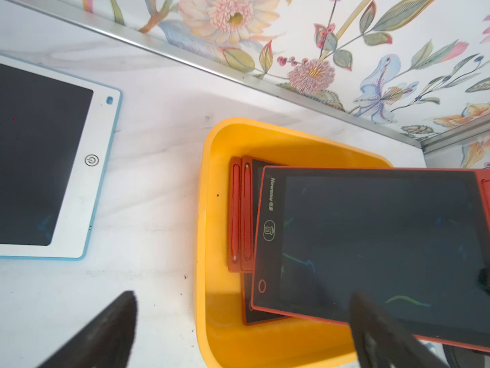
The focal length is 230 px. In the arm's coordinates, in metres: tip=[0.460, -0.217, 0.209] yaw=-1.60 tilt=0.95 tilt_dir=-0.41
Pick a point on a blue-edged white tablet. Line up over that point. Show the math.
Blue-edged white tablet: at (20, 123)
Going straight down, the gripper lands at: (166, 286)
Gap right in the picture ≈ -0.161 m
Gap up in the picture ≈ 0.143 m
Picture right, in the arm's axes = (cos(yaw), sin(yaw)) = (cos(-1.60), sin(-1.60)) = (-0.029, -1.000)
Picture up, in the arm's axes = (-sin(yaw), cos(yaw)) = (1.000, -0.029)
Move = gap right × picture right + gap up × picture up = -0.161 × (-0.029, -1.000) + 0.143 × (1.000, -0.029) = (0.148, 0.157) m
Target = tip + move = (0.460, -0.217) + (0.148, 0.157) = (0.608, -0.060) m
Distance to move = √(0.148² + 0.157²) = 0.216 m
Already lined up (within 0.02 m)? 0.216 ≥ 0.02, so no
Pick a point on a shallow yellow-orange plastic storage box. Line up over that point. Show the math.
Shallow yellow-orange plastic storage box: at (279, 350)
Going straight down, the gripper lands at: (166, 286)
Gap right in the picture ≈ 0.115 m
Gap up in the picture ≈ -0.058 m
Picture right, in the arm's axes = (cos(yaw), sin(yaw)) = (cos(-1.60), sin(-1.60)) = (-0.029, -1.000)
Picture up, in the arm's axes = (-sin(yaw), cos(yaw)) = (1.000, -0.029)
Move = gap right × picture right + gap up × picture up = 0.115 × (-0.029, -1.000) + (-0.058) × (1.000, -0.029) = (-0.061, -0.113) m
Target = tip + move = (0.460, -0.217) + (-0.061, -0.113) = (0.399, -0.330) m
Distance to move = √((-0.061)² + (-0.113)²) = 0.128 m
Already lined up (within 0.02 m)? 0.128 ≥ 0.02, so no
